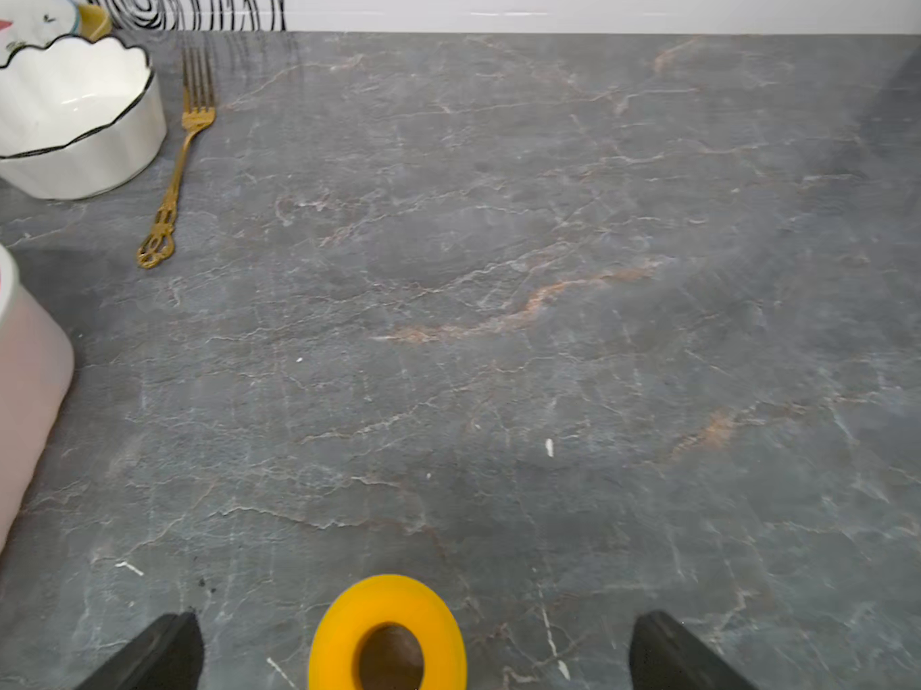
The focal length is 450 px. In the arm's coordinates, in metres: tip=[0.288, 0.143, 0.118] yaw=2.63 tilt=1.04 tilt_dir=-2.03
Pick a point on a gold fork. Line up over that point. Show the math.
Gold fork: at (200, 93)
Where the gripper would land: (435, 661)
Gap right in the image: about -0.193 m
Gap up in the image: about 0.387 m
Image right, in the arm's axes = (cos(yaw), sin(yaw)) = (cos(2.63), sin(2.63)) = (-0.872, 0.490)
Image up, in the arm's axes = (-sin(yaw), cos(yaw)) = (-0.490, -0.872)
Move = gap right * image right + gap up * image up = -0.193 * (-0.872, 0.490) + 0.387 * (-0.490, -0.872) = (-0.021, -0.432) m
Target = tip + move = (0.288, 0.143) + (-0.021, -0.432) = (0.267, -0.289) m
Distance to move = sqrt((-0.021)^2 + (-0.432)^2) = 0.433 m
Lined up already (within 0.02 m)? 0.433 >= 0.02, so no
